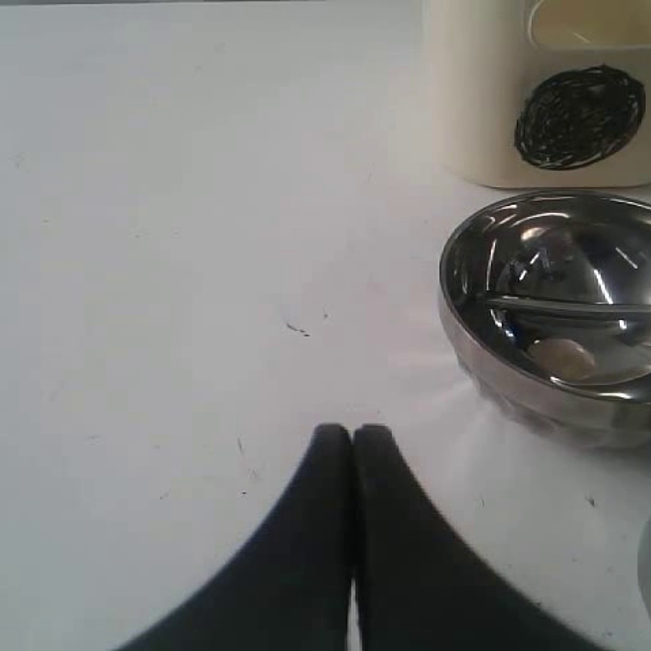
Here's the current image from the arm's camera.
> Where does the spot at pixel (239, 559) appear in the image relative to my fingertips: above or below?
below
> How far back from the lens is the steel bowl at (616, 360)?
259 mm
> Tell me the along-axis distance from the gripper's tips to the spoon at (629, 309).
137 mm
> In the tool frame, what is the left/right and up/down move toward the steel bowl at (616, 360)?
right 104 mm / down 42 mm
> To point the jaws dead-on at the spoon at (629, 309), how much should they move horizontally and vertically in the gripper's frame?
right 108 mm / down 23 mm
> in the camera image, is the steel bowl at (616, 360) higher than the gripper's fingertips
yes
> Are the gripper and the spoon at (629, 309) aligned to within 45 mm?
no
